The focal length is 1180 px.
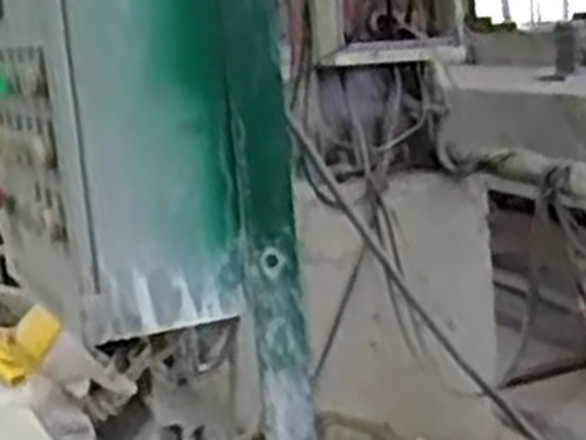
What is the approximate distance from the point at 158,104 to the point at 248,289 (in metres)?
0.190

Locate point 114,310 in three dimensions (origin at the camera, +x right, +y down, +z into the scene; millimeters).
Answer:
(-157, 80, 1057)

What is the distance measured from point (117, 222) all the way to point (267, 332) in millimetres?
179

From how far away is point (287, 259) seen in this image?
109.8cm

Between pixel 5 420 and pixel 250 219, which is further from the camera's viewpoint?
pixel 5 420

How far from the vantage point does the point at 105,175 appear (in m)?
1.030

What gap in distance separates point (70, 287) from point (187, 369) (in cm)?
40.3

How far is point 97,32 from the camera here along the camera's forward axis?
1012 mm

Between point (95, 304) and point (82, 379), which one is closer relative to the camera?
point (95, 304)

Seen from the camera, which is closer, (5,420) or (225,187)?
(225,187)

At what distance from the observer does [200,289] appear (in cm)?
108.5

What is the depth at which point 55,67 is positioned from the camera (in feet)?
3.359

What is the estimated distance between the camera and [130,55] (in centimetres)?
102.9

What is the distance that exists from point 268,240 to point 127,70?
0.663 ft

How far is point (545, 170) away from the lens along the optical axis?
2.924 metres

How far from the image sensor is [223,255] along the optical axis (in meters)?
1.090

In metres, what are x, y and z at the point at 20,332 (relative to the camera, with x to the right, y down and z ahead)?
(-0.476, 0.197, 2.118)

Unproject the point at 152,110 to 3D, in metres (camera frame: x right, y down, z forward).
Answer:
(-0.123, -0.096, 1.044)

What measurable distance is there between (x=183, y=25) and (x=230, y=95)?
75 millimetres

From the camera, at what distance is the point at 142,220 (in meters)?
1.049

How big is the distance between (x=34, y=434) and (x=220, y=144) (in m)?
0.991
